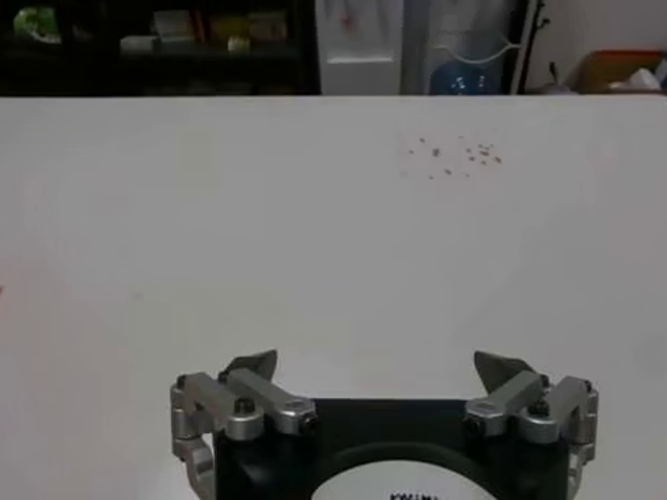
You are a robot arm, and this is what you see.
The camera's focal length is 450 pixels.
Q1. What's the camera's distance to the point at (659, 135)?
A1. 51.6 cm

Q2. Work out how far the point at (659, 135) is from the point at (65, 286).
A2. 65.5 cm

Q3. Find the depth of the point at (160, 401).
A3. 30.8 cm

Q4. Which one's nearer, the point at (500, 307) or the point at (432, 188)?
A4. the point at (500, 307)

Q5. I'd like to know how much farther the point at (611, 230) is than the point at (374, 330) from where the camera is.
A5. 6.4 cm

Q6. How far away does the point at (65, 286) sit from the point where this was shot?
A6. 39.2 cm

